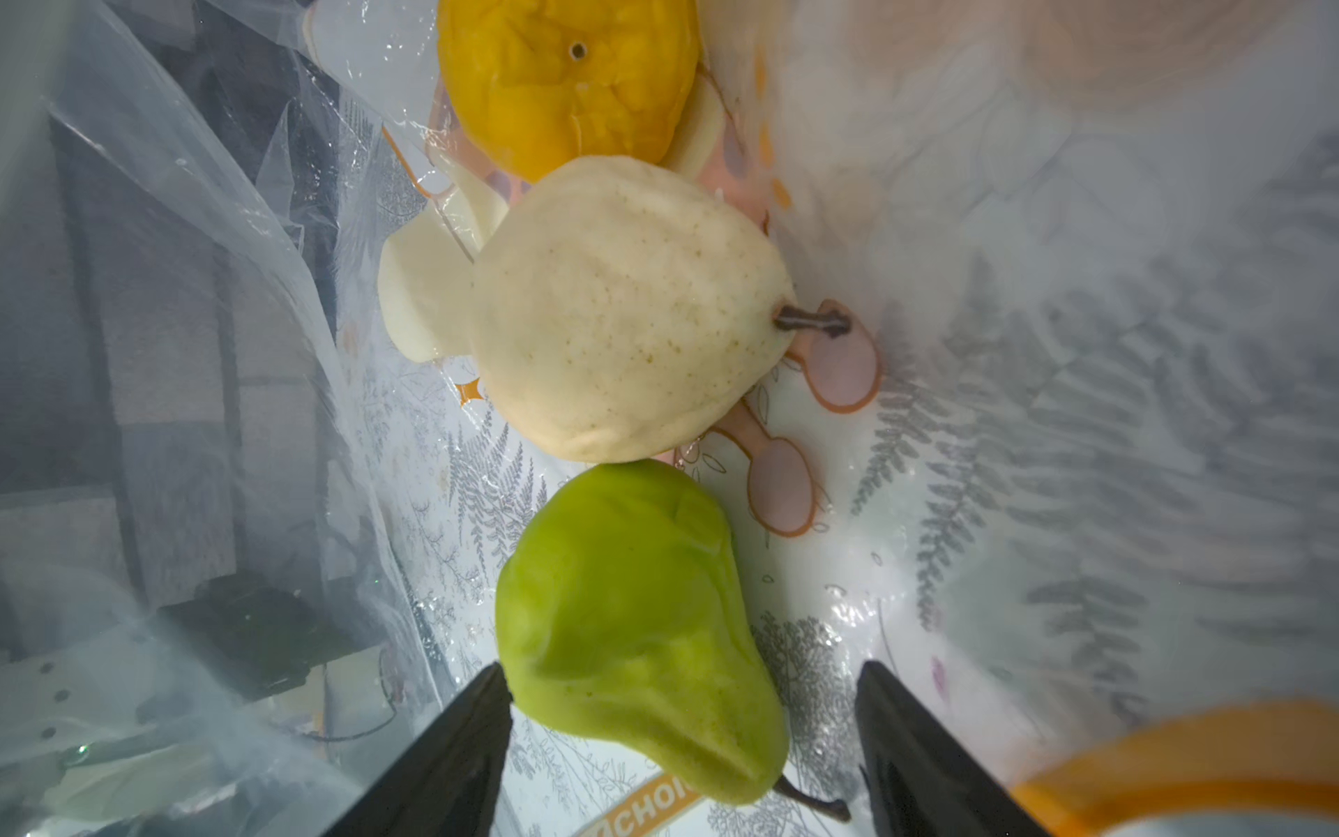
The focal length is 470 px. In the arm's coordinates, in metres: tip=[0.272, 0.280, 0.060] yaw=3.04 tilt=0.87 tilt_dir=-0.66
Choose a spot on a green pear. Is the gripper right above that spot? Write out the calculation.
Green pear: at (631, 631)
Spot straight below the gripper: (807, 611)
Gap right in the picture ≈ -0.014 m
Gap up in the picture ≈ 0.006 m, ignoring height (the point only appears below the landing spot because of the viewpoint)
Picture right, in the arm's axes = (cos(yaw), sin(yaw)) = (cos(3.04), sin(3.04)) = (-0.995, 0.101)
Picture up, in the arm's axes = (-sin(yaw), cos(yaw)) = (-0.101, -0.995)
Move = gap right × picture right + gap up × picture up = -0.014 × (-0.995, 0.101) + 0.006 × (-0.101, -0.995) = (0.013, -0.007) m
Target = tip + move = (0.272, 0.280) + (0.013, -0.007) = (0.285, 0.273) m
Distance to move = √(0.013² + (-0.007)²) = 0.015 m
Lined up (within 0.02 m)? 0.015 < 0.02, so yes
